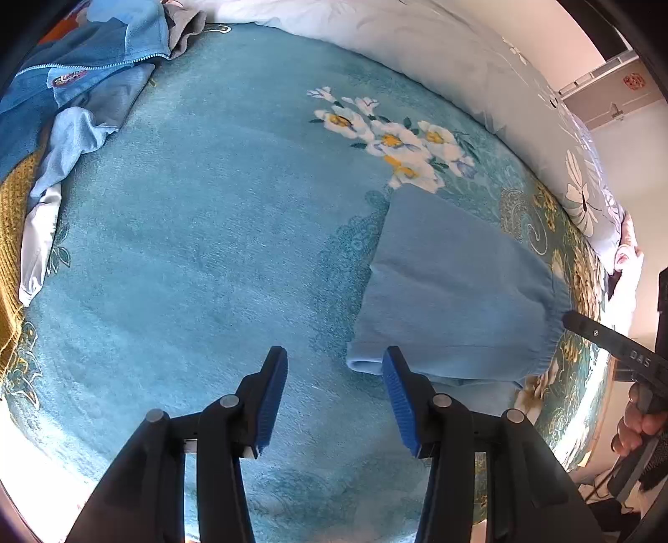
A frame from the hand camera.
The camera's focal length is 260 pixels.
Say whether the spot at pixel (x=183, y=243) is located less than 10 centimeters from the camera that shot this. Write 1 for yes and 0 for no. 0
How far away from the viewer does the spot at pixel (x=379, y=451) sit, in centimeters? 20.9 centimeters
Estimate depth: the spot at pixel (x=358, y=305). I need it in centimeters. 22.4 centimeters
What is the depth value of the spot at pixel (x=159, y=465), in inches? 1.8 inches
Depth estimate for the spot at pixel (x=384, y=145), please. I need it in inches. 10.1 inches
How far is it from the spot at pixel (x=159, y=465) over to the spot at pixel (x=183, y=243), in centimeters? 18.3 centimeters
